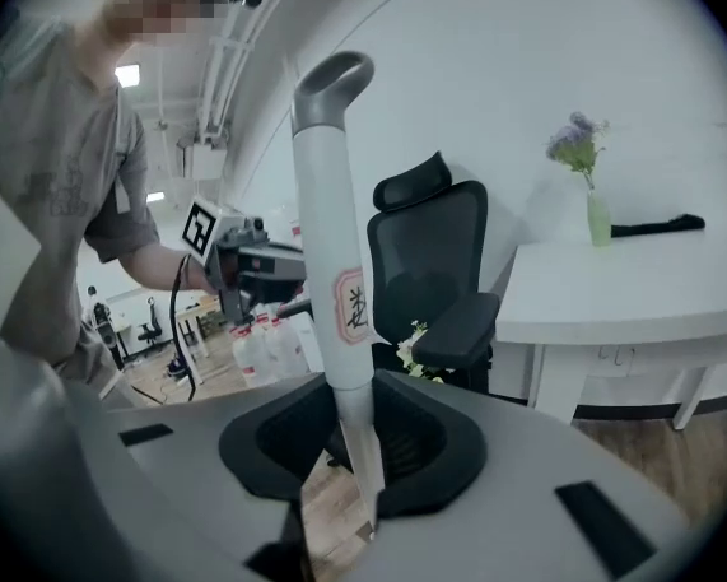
* **the surface at (x=276, y=122) distance from lens:** 1.24 metres.
* **the surface at (x=242, y=308) distance from lens:** 0.23 metres.
* **the surface at (x=275, y=362) distance from lens:** 1.40 metres.
* **the surface at (x=348, y=219) distance from lens:** 0.08 metres.
* **the surface at (x=251, y=135) distance from lens:** 1.60 metres.
